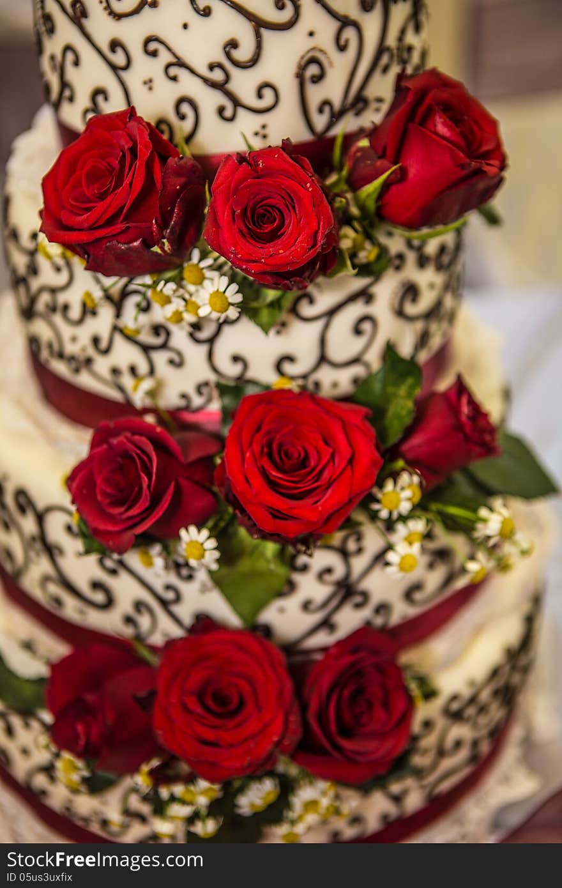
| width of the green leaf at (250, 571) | 3.3 centimetres |
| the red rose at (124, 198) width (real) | 6.3 centimetres |
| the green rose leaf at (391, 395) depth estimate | 63.0 centimetres |
